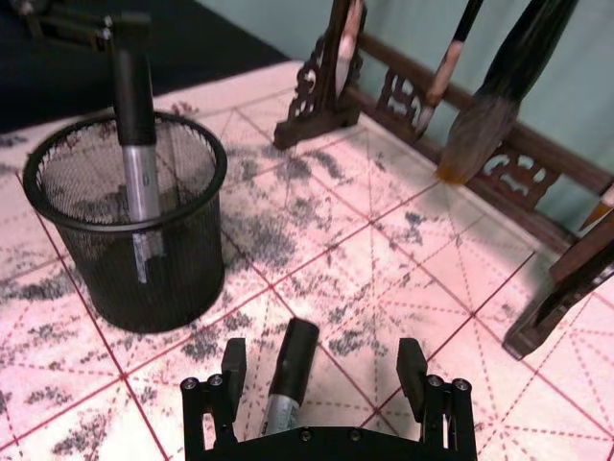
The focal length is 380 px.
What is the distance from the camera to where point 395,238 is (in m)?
0.292

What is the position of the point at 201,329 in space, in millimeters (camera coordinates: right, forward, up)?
(-61, 226, -59)

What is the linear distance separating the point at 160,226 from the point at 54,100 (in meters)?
0.286

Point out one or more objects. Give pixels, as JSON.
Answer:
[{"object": "black wire-mesh cylindrical pen holder", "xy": [145, 279]}]

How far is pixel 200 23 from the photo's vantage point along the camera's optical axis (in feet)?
1.657

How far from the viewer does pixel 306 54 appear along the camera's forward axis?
462mm

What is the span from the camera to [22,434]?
17.8 cm

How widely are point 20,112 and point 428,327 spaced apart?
380mm

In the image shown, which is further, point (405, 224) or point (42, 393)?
point (405, 224)

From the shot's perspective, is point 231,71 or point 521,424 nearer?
point 521,424

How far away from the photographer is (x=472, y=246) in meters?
0.298

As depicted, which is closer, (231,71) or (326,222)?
(326,222)

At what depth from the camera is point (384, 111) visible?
30.2 centimetres

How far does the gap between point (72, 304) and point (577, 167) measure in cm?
30.4

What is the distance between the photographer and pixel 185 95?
386 millimetres

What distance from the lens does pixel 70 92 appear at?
362 mm

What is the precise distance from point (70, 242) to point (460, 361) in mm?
224

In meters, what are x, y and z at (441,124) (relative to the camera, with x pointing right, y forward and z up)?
(0.128, 0.350, 0.099)
